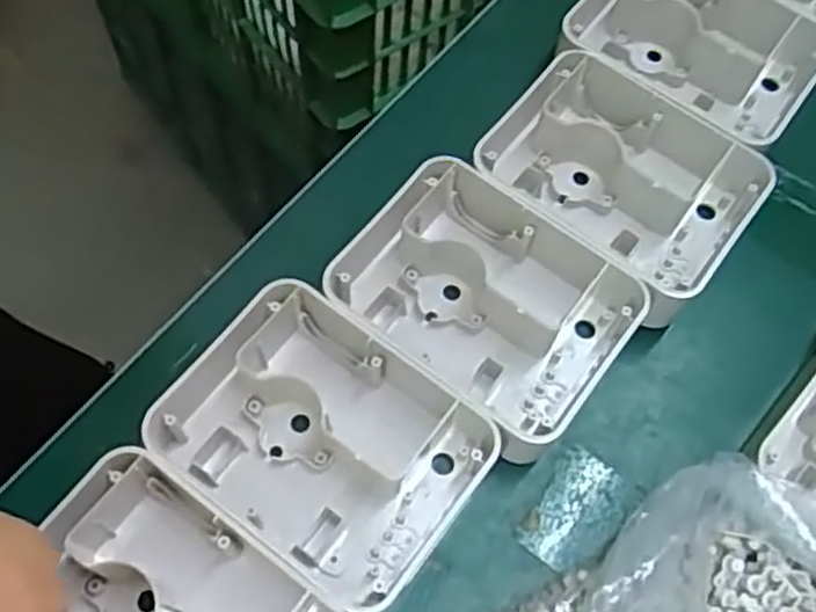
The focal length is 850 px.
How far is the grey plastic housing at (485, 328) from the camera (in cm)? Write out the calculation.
Opposite edges: (387, 201), (593, 389)
True span ≈ 13.3 cm
Span in the image = sqrt((593 - 387)^2 + (389 - 201)^2) = 279 px
Depth = focal length * true span / span in the image = 850 * 13.3 / 279 = 40.5 cm
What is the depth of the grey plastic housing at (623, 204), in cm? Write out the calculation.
Opposite edges: (529, 87), (722, 262)
True span ≈ 13.4 cm
Span in the image = sqrt((722 - 529)^2 + (262 - 87)^2) = 261 px
Depth = focal length * true span / span in the image = 850 * 13.4 / 261 = 43.6 cm
